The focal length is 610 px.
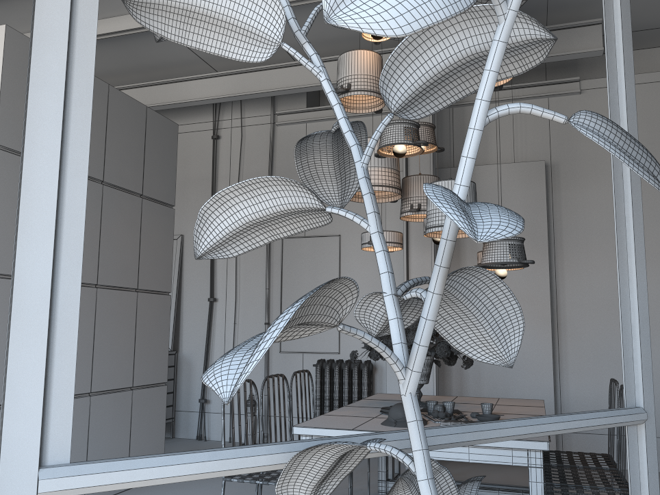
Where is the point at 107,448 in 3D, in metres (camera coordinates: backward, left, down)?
(-4.76, 1.74, 1.57)

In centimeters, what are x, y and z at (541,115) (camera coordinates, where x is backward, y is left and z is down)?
(-35, -12, -8)

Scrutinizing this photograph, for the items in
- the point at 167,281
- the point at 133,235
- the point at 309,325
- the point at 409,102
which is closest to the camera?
the point at 309,325

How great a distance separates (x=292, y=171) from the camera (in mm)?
7197

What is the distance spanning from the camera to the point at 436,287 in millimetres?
367

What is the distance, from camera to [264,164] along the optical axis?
24.0 feet

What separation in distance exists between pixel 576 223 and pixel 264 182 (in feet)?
20.3

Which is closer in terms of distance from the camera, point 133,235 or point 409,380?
point 409,380

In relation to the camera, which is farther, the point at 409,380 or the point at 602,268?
the point at 602,268

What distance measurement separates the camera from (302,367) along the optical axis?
6.84m

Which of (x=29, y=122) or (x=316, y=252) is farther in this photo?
(x=316, y=252)

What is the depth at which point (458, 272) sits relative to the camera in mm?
474

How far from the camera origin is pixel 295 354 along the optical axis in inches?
271

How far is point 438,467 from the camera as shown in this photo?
594mm

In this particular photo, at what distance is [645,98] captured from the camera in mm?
6058

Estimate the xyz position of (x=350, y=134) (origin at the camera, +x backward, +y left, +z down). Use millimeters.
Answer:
(-484, -16, -90)

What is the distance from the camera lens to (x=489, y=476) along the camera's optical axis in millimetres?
5379

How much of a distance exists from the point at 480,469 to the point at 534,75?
4308 millimetres

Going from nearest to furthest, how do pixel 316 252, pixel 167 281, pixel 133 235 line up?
pixel 133 235
pixel 167 281
pixel 316 252

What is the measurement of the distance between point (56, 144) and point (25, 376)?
0.59ft

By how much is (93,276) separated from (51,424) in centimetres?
450

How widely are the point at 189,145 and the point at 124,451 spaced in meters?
4.03

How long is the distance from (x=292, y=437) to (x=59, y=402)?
13.2 ft
